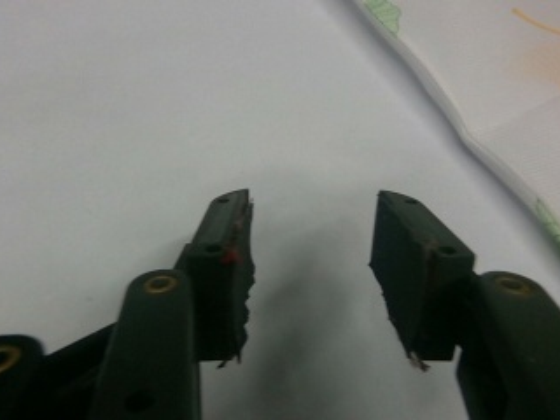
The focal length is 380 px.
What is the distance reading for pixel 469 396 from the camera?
0.239ft

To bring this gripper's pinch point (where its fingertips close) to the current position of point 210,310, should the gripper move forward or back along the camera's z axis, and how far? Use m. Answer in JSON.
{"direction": "back", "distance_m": 0.035}

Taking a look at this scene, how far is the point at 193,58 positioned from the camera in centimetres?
17.7

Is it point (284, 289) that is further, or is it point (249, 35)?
point (249, 35)

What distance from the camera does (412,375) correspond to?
0.386 feet

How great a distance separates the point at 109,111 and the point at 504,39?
0.593 ft

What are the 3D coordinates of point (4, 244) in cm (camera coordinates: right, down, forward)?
(-10.1, 1.2, 13.8)

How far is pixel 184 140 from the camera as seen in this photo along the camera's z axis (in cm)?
15.7

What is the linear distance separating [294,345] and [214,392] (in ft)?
0.093

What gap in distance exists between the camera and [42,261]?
0.442 ft

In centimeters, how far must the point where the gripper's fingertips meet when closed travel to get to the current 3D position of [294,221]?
2.8

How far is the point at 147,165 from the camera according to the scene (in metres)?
0.152

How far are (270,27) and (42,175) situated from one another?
0.123 meters

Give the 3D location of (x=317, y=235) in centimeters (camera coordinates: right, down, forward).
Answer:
(1.4, 0.9, 13.8)

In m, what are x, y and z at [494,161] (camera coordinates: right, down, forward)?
(0.083, -0.019, 0.146)

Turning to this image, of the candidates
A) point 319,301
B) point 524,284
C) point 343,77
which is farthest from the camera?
point 343,77

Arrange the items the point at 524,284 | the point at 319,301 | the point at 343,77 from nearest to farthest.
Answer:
the point at 524,284, the point at 319,301, the point at 343,77

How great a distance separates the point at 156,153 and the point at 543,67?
0.560ft

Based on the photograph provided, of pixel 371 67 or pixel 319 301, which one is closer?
pixel 319 301

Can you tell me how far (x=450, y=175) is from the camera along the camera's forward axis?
14.8 centimetres

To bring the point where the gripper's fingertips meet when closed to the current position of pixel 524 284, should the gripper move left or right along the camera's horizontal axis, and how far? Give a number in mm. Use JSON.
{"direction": "right", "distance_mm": 36}

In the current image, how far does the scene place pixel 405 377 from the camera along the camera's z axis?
11.8 centimetres

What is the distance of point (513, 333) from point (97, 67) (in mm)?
189

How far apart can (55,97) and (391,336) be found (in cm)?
17.0

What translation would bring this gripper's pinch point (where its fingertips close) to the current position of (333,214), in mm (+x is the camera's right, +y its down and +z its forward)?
(11, -6, 28)

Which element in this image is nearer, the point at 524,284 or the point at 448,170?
the point at 524,284

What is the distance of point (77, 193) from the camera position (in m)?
0.146
